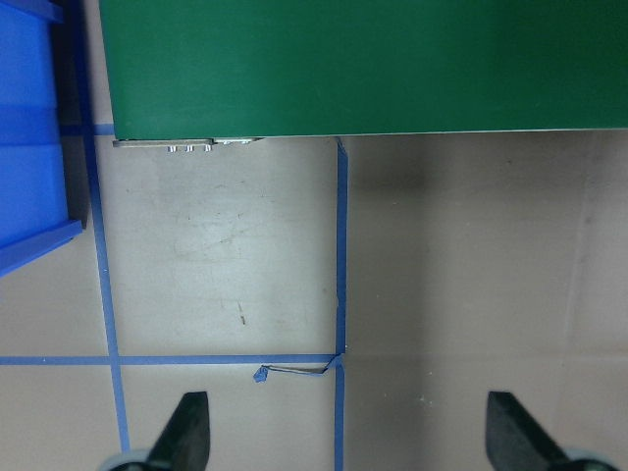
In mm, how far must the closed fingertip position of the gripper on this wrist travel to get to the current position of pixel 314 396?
354

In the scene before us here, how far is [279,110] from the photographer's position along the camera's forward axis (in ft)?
1.159

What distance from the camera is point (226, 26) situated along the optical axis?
13.39 inches

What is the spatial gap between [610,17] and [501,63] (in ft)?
0.287

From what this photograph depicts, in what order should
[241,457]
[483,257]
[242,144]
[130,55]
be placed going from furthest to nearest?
[241,457], [483,257], [242,144], [130,55]

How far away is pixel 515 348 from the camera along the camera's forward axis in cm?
48.4

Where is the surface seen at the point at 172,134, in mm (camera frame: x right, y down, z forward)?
(-113, -80, 357)

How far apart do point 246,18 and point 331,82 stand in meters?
0.078

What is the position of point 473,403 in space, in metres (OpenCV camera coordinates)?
(0.172, 0.183, 0.499)

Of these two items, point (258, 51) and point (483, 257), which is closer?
point (258, 51)

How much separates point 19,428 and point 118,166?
1.048 feet

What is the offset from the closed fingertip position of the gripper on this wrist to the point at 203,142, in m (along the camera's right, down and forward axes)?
(-0.102, -0.132, 0.200)

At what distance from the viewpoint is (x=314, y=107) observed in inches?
13.91

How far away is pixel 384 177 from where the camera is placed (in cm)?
44.0

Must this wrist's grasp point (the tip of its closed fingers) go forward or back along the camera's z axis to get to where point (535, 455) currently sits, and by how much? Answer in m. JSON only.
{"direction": "back", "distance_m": 0.047}

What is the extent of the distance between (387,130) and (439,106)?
44 millimetres

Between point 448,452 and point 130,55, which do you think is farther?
point 448,452

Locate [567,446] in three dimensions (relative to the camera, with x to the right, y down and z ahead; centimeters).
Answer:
(28.5, 23.8, 51.4)

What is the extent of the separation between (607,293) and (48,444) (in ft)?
2.058

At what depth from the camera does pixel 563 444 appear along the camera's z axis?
513 millimetres

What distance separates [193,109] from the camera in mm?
353

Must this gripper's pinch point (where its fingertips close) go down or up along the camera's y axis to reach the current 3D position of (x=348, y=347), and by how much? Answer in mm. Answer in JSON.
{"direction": "down", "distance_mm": 60}

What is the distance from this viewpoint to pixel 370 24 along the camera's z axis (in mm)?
341

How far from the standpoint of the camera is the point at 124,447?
50.8 cm

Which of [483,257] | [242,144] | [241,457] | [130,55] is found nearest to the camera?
[130,55]

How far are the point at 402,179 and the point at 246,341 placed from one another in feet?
0.762

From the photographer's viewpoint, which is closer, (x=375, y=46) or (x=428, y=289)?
(x=375, y=46)
